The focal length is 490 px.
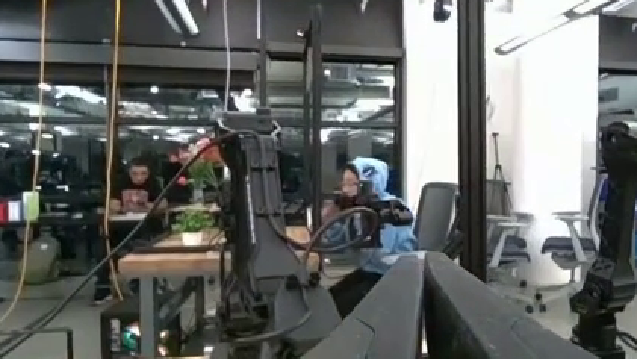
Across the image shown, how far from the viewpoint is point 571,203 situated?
13.466 ft

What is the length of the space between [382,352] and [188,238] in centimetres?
224.7

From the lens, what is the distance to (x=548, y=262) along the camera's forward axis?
153.61 inches

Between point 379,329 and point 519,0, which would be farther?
point 519,0

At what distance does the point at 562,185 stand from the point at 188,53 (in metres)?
3.561

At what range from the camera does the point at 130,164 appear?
4.552 m

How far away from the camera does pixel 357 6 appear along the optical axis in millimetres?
4915

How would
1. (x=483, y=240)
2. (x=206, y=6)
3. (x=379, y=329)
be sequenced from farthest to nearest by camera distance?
(x=206, y=6), (x=483, y=240), (x=379, y=329)

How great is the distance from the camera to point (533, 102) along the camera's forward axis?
415.6 cm

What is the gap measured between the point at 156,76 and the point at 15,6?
4.114 feet

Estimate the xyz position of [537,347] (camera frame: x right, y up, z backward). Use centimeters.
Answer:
(2.9, -2.2, -6.1)

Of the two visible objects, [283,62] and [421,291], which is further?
[283,62]

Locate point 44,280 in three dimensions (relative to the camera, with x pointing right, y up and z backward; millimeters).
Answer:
(-2170, -817, -4187)

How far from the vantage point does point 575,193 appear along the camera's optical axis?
4107mm

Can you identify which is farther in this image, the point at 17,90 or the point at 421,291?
the point at 17,90

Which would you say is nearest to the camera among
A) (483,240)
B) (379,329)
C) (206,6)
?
(379,329)

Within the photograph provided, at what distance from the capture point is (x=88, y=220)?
4174 millimetres

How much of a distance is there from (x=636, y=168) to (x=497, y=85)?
3.991 meters

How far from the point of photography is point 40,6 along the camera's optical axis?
14.928 feet

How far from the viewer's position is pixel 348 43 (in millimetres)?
4892

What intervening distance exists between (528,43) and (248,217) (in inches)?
169.00

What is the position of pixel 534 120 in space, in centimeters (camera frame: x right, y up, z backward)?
(192.1, 52.5, -415.1)

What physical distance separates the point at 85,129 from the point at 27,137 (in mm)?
464
